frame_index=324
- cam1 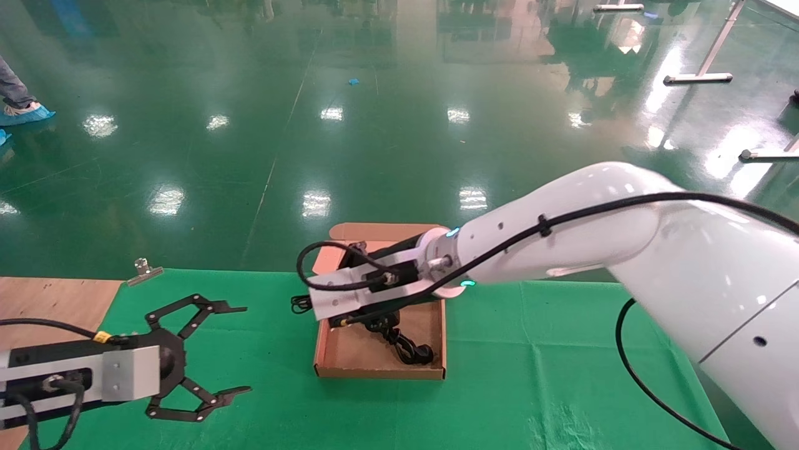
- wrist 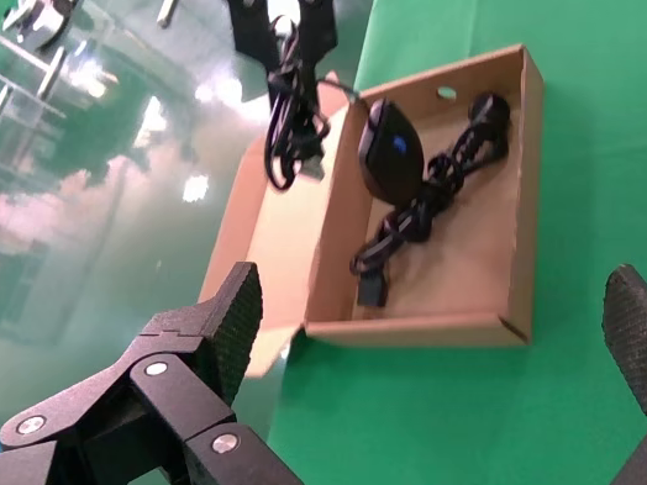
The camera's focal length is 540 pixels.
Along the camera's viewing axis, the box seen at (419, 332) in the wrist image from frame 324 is 39.8 cm out.
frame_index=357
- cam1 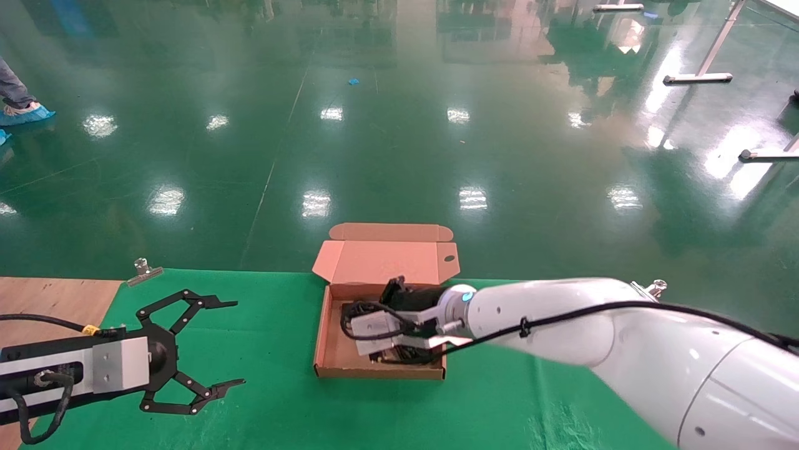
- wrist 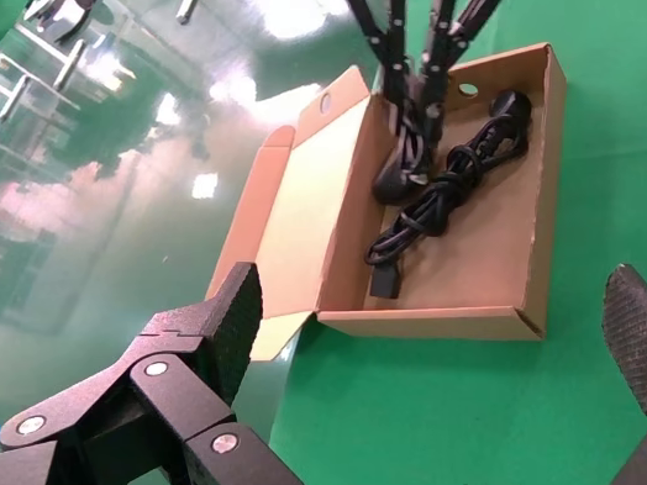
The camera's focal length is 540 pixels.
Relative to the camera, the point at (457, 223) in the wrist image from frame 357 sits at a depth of 46.3 cm.
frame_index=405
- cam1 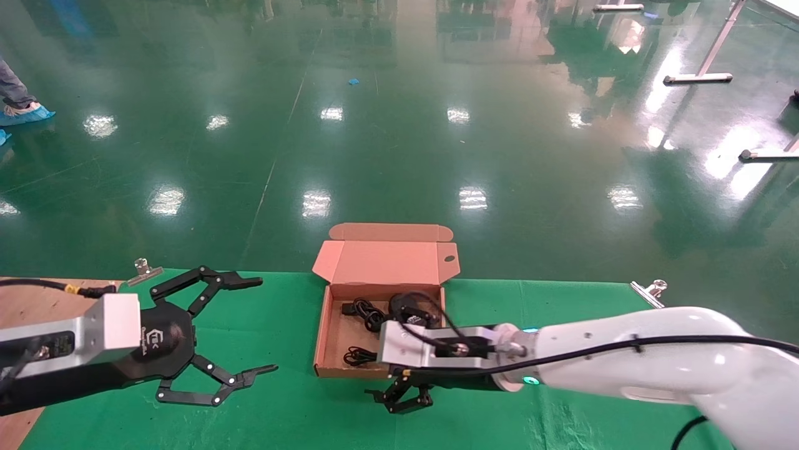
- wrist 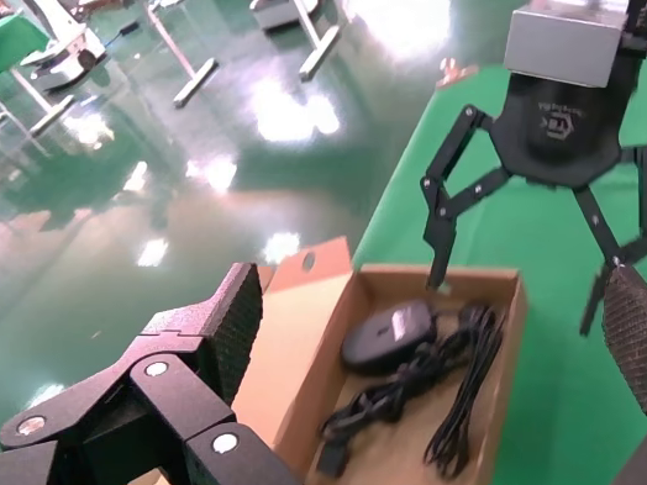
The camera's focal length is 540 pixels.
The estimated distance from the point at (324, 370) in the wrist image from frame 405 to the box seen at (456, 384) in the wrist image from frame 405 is 13.4 cm.
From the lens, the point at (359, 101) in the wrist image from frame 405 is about 269.7 cm away.
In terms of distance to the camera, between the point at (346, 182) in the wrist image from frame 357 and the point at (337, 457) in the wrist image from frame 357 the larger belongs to the point at (346, 182) in the wrist image from frame 357.
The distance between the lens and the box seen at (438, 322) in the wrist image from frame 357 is 39.4 cm.
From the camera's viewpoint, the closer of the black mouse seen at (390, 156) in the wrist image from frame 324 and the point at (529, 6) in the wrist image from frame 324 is the black mouse seen at (390, 156) in the wrist image from frame 324.
